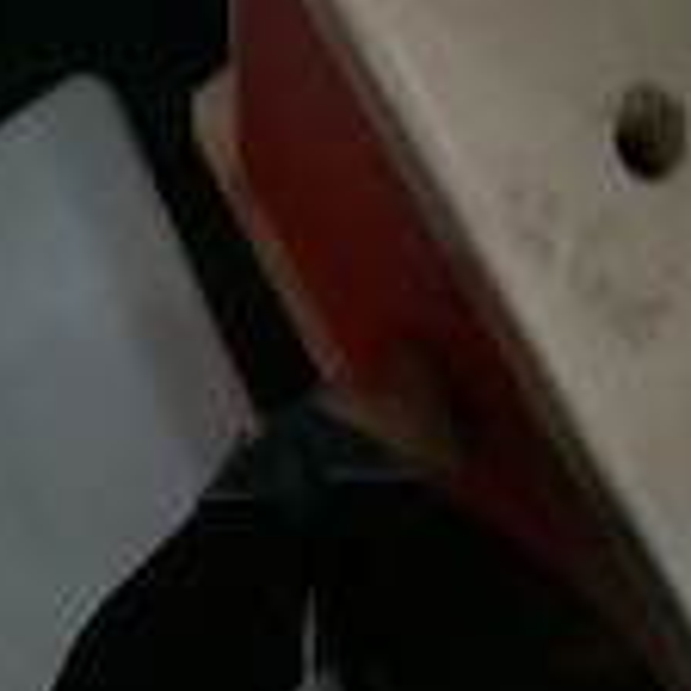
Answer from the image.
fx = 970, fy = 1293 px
the tan top board at column 638, row 46 depth estimate:
10.6 cm.
lens-to-surface at column 40, row 663 distance:
19.1 cm.
camera depth of the surface at column 434, row 126:
10.2 cm.
the surface at column 157, row 644 z-depth:
8.4 cm.
lens-to-surface at column 675, row 231 distance:
10.3 cm.
closest to lens, the surface at column 138, row 27 or the surface at column 434, row 144:
The surface at column 434, row 144.
camera-to-surface at column 175, row 583 distance:
9.4 cm.
